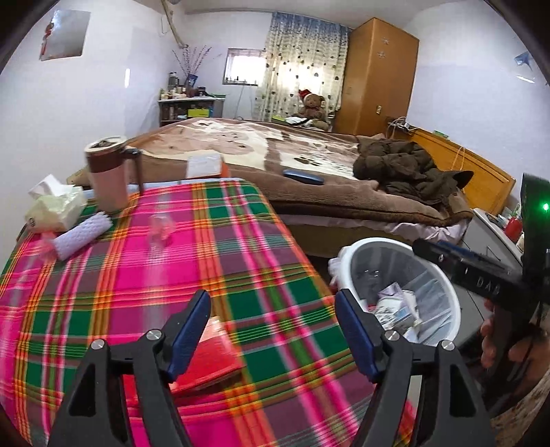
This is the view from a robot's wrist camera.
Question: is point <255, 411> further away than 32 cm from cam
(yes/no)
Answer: no

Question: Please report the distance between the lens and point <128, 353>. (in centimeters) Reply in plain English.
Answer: From the viewpoint of this photo, point <128, 353> is 6.1 cm away.

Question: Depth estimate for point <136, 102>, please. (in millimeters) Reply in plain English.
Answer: From where the picture was taken, point <136, 102> is about 1403 mm away.

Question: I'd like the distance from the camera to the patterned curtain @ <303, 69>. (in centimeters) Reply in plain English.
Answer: The distance from the camera to the patterned curtain @ <303, 69> is 192.5 cm.

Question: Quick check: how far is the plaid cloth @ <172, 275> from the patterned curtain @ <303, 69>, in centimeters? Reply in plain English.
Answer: A string stretched from the plaid cloth @ <172, 275> to the patterned curtain @ <303, 69> would measure 271.0 cm.

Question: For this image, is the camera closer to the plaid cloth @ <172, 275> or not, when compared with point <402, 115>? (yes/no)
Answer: yes

